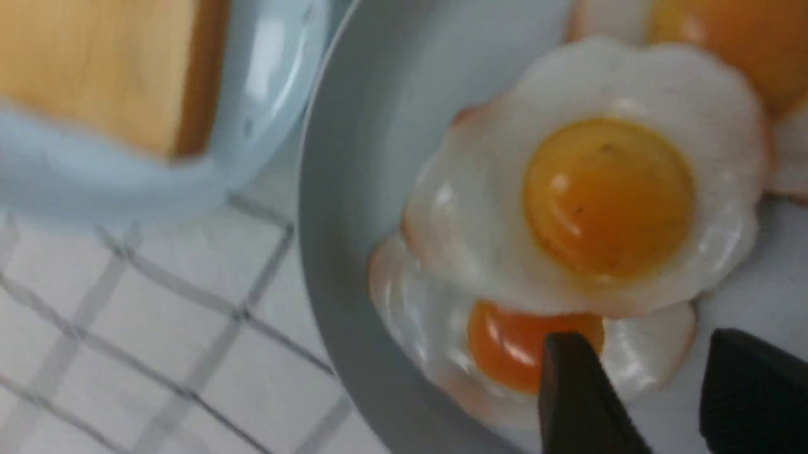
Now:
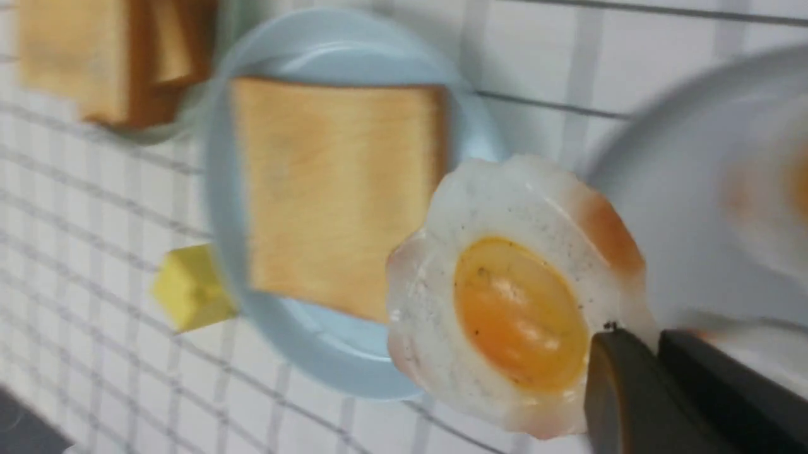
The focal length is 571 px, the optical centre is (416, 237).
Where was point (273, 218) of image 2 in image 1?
out of view
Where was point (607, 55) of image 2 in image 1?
out of view
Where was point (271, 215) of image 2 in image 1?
out of view
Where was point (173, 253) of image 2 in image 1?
out of view
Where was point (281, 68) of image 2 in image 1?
out of view
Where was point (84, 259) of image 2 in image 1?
out of view
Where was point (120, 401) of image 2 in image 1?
out of view
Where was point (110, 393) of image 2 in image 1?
out of view
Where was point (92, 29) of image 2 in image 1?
out of view
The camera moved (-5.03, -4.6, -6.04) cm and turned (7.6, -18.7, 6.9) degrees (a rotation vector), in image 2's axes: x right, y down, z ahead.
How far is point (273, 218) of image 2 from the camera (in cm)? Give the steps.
In image 1: out of view, so can't triangulate
Estimated depth ≈ 32.6 cm
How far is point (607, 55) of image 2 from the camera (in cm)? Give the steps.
In image 1: out of view, so can't triangulate
Estimated depth ≈ 24.0 cm
